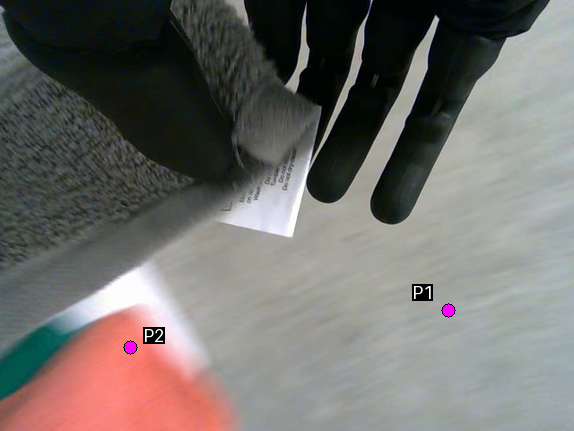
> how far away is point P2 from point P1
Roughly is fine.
roughly 52 centimetres
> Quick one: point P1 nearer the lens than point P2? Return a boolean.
false
